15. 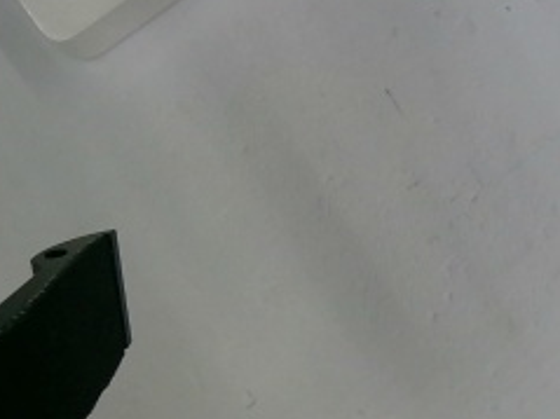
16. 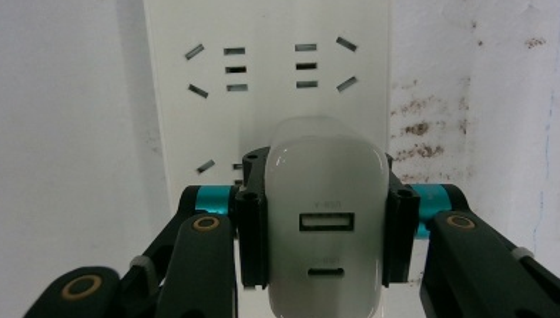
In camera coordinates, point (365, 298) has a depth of 8.4 cm.
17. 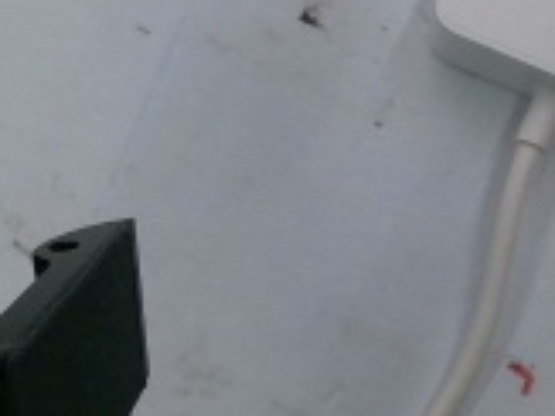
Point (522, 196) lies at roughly 22.2 cm from the camera.
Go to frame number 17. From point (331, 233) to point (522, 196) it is 6.2 cm.
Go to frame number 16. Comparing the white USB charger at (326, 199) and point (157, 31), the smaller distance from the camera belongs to the white USB charger at (326, 199).
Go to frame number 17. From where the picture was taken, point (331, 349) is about 24.1 cm away.
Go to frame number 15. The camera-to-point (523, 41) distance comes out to 23.2 cm.
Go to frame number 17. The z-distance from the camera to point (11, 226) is 26.7 cm.
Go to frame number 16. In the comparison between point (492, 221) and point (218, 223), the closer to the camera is point (218, 223).
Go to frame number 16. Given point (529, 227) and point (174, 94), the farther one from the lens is point (529, 227).
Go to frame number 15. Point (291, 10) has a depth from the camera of 23.1 cm.
